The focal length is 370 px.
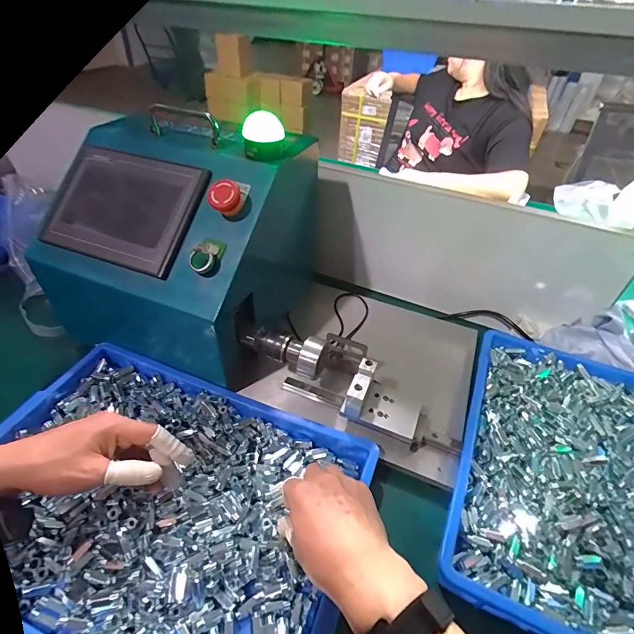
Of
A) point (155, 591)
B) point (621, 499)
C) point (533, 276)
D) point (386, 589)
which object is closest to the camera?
point (386, 589)

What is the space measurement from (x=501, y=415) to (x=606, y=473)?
117mm

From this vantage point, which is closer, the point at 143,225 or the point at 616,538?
the point at 616,538

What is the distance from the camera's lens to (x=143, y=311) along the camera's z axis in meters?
0.49

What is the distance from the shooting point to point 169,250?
442 millimetres

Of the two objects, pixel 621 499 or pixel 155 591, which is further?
pixel 621 499

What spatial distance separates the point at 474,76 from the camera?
3.639ft

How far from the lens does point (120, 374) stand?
0.52 m

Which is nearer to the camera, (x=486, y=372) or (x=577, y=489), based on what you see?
(x=577, y=489)

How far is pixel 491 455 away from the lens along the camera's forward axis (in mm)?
451

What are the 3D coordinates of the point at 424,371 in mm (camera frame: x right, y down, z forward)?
(163, 83, 565)

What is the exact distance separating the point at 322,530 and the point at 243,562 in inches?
4.75

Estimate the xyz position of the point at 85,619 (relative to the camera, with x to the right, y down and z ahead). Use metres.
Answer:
(-0.207, 0.269, 0.333)

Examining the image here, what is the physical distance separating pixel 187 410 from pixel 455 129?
1.12m

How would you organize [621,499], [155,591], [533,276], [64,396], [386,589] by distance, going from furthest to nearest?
[533,276]
[64,396]
[621,499]
[155,591]
[386,589]

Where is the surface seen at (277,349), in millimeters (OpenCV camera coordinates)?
(-51, 41, 474)

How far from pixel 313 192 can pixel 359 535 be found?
1.640 feet

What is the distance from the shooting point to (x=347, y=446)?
45.7 cm

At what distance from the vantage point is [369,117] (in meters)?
2.08

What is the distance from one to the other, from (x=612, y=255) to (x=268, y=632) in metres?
0.62

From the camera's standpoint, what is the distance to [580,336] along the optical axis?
580 mm

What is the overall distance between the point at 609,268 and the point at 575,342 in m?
0.12

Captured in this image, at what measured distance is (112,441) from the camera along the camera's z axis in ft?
1.17
